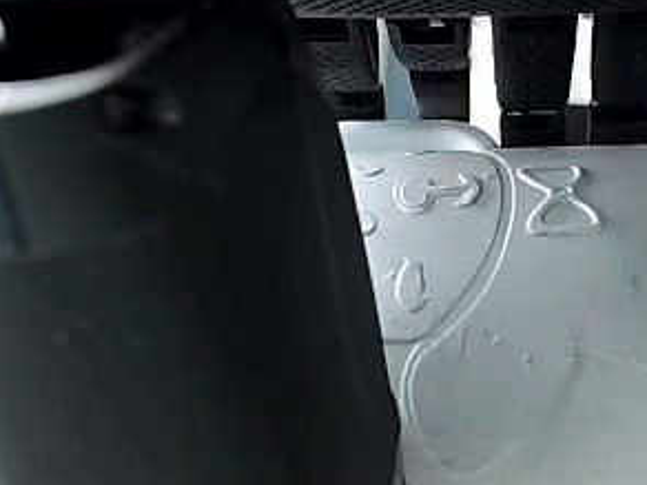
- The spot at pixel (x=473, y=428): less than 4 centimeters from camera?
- no
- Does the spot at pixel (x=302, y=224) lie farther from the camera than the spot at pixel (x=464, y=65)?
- no
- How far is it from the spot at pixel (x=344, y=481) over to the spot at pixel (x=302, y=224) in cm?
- 2.6 centimeters
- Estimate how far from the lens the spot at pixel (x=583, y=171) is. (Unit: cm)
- 9.7 centimeters
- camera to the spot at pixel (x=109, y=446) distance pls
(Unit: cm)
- 5.5 centimeters
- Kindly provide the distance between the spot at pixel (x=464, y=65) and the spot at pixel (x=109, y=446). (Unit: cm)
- 11.4 centimeters
